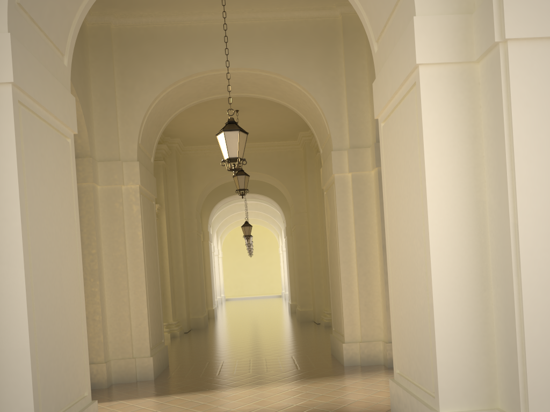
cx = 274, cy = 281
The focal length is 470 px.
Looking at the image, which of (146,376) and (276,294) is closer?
(146,376)

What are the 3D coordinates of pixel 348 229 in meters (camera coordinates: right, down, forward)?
(1.36, -0.95, 8.76)

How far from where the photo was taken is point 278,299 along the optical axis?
3553 cm

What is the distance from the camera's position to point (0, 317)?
4099 millimetres

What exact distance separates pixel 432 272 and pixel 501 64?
1.82 m

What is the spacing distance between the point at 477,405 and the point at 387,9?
4.06 m

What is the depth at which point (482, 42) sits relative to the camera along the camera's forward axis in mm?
4086

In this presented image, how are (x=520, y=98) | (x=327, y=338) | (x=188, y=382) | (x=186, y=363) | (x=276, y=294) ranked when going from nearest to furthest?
(x=520, y=98) < (x=188, y=382) < (x=186, y=363) < (x=327, y=338) < (x=276, y=294)

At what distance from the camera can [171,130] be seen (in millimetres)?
14940

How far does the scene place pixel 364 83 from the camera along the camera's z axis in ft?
28.4

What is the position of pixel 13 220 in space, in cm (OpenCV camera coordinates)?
(-228, -53, 410)

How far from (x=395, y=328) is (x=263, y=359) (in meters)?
4.95

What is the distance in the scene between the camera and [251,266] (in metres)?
43.8

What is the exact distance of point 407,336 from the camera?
16.6ft

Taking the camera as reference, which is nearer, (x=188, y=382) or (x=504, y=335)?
(x=504, y=335)

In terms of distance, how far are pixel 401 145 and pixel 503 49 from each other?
1236 mm

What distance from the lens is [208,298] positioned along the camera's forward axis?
850 inches

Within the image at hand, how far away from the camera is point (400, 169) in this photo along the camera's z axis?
4.95 meters

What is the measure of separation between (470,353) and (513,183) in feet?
5.03

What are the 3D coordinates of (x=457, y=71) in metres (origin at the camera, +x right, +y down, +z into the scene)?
(1.66, -1.90, 4.26)

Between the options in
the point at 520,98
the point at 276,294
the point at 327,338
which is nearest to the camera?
the point at 520,98

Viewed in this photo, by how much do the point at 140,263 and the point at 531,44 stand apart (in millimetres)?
6771

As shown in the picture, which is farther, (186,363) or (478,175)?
(186,363)
